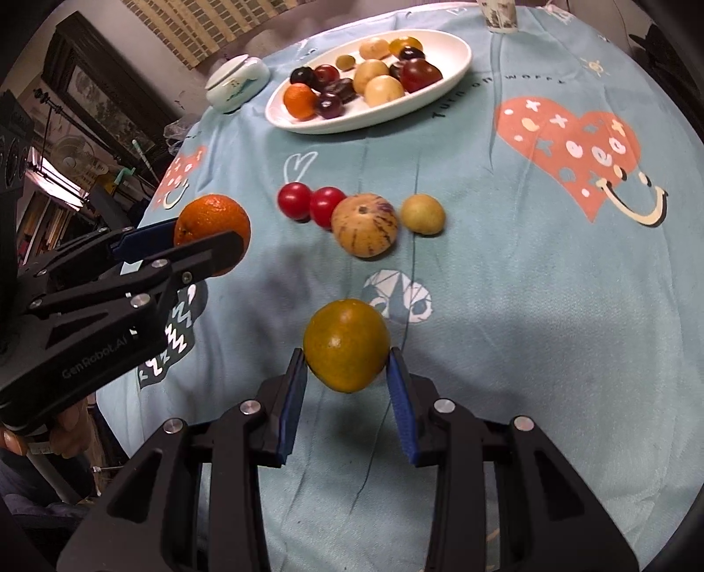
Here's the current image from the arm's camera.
For the smooth yellow-green citrus at (346, 338), is its width over 2 inches?
A: Yes B: No
Answer:
B
Tell me which of the oval white plate and the small pale fruit at (421, 211) is more distant from the lens.
A: the oval white plate B: the small pale fruit
Answer:
A
How far is the smooth yellow-green citrus at (346, 338) from where the picture was taken?
A: 9 inches B: 4 inches
Answer:
B
